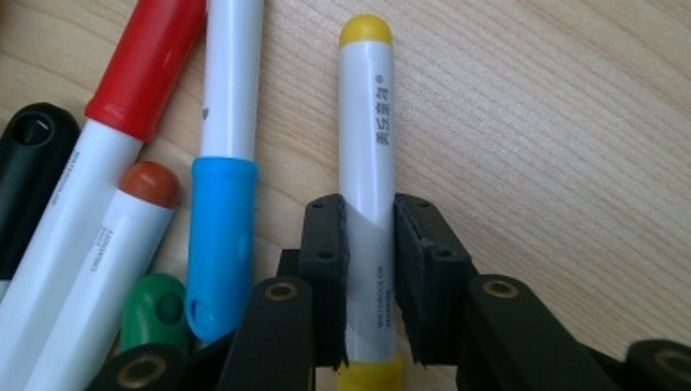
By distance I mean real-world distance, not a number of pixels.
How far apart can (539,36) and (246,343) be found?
0.12m

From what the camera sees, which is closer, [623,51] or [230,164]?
[230,164]

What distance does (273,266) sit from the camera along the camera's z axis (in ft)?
0.36

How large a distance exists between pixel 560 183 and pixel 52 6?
15.9 centimetres

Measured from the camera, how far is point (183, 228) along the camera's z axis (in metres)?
0.11

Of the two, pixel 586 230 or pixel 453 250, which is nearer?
pixel 453 250

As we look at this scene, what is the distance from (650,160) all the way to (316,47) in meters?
0.10

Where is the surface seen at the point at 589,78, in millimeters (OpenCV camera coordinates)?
(71, -34, 116)

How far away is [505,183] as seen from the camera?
11.3 cm

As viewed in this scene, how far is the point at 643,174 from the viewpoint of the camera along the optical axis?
0.374ft

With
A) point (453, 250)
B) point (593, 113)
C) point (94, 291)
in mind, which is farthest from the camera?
point (593, 113)

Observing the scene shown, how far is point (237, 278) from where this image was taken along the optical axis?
97 millimetres

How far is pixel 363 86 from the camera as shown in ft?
0.28

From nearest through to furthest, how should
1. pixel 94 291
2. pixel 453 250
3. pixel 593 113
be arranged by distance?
pixel 453 250 < pixel 94 291 < pixel 593 113

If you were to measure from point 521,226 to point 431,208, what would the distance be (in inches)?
1.70

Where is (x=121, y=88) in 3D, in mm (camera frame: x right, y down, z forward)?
(-57, -27, 98)

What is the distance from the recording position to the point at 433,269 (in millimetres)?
69

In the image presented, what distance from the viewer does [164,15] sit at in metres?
0.10

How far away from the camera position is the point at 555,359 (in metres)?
0.05

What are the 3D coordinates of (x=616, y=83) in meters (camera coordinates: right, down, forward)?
(0.079, -0.033, 0.116)

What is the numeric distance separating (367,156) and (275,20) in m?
0.06

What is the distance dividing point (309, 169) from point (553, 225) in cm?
7.2

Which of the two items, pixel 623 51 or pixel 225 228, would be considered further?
pixel 623 51
